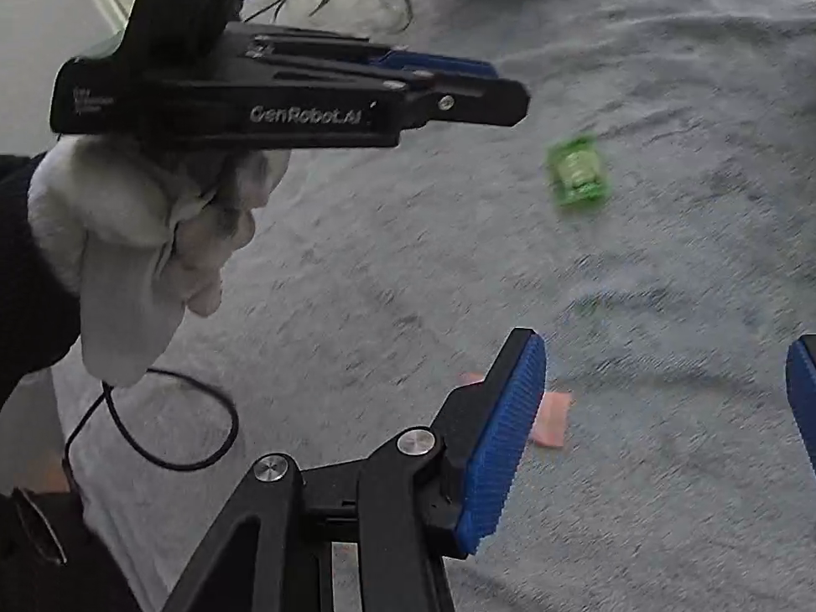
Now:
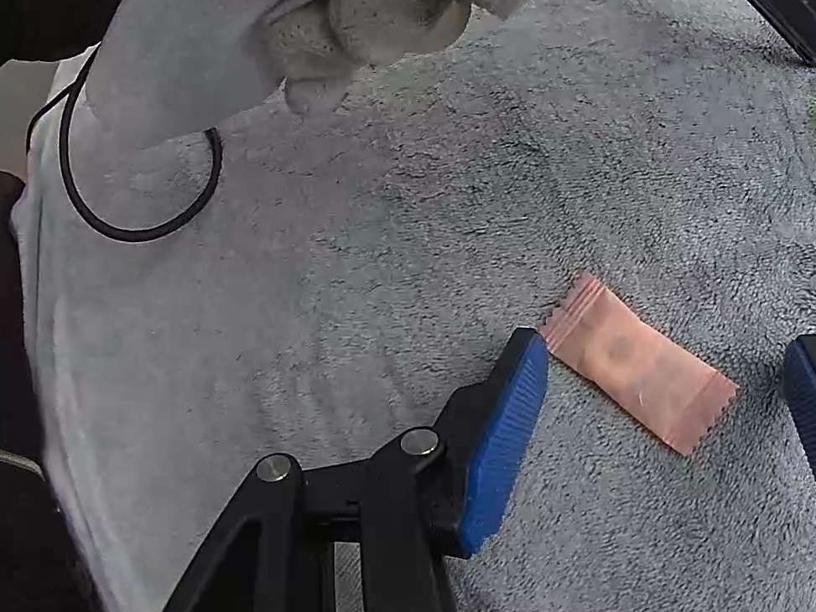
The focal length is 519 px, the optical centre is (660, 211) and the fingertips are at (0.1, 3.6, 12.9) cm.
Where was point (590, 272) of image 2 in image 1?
[469, 371]
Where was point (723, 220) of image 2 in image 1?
[530, 306]
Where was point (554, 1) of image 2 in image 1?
[385, 219]
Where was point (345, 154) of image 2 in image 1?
[311, 372]
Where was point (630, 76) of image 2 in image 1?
[447, 247]
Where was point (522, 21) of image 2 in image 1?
[375, 242]
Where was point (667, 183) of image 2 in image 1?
[491, 300]
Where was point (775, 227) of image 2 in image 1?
[561, 295]
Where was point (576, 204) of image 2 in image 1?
[447, 337]
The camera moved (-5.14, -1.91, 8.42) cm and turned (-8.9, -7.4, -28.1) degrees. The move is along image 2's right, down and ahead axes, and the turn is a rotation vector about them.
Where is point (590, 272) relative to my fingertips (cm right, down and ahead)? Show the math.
In image 1: (469, 371)
Lens distortion: too large to triangulate
Depth ≈ 13.5 cm
Right of the camera = (x − centre x) × depth / focal length = (590 − 660) × 13.5 / 519 = -1.8 cm
Down from the camera = (y − centre y) × depth / focal length = (272 − 211) × 13.5 / 519 = 1.6 cm
From the fingertips = (right, down, depth) − fingertips = (-1.8, 1.6, 13.5) − (0.1, 3.6, 12.9) = (-1.9, -2.0, 0.6) cm
Between the fingers? no
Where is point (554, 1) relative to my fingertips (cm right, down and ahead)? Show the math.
In image 1: (385, 219)
Lens distortion: too large to triangulate
Depth ≈ 17.9 cm
Right of the camera ≈ -3.9 cm
Down from the camera ≈ -7.8 cm
From the fingertips = (right, down, depth) − fingertips = (-3.9, -7.8, 17.9) − (0.1, 3.6, 12.9) = (-4.0, -11.4, 5.0) cm
Between the fingers? no
